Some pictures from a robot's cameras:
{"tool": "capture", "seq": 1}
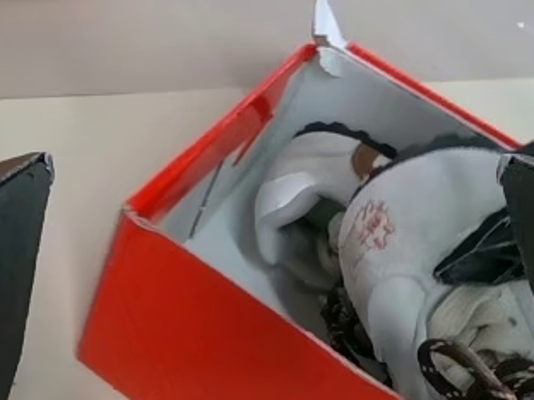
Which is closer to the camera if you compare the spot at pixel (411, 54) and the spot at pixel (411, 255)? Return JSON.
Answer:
{"answer": "spot at pixel (411, 255)"}
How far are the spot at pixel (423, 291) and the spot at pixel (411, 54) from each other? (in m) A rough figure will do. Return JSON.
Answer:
{"answer_m": 0.33}
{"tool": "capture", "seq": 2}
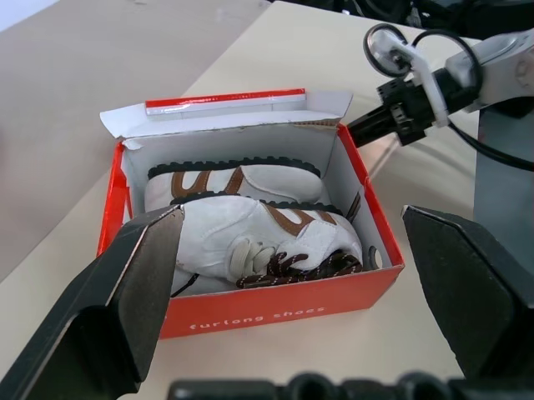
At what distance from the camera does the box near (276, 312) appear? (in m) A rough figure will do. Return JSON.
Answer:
{"answer_m": 0.25}
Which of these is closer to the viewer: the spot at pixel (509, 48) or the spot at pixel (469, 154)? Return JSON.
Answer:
{"answer": "spot at pixel (509, 48)"}
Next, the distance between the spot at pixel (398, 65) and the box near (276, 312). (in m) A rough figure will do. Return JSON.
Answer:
{"answer_m": 0.25}
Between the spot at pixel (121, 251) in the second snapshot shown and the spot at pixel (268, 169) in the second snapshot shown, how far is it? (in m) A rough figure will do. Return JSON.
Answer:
{"answer_m": 0.22}
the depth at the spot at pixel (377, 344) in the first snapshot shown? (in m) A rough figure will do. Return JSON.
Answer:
{"answer_m": 0.23}
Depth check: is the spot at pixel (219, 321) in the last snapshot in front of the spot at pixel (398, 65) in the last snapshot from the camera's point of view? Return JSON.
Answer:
{"answer": true}
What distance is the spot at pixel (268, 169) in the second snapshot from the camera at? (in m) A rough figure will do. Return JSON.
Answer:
{"answer_m": 0.29}
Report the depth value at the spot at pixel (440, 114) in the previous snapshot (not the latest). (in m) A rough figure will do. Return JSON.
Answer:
{"answer_m": 0.30}
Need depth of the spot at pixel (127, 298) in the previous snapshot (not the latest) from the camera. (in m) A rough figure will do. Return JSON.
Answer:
{"answer_m": 0.21}
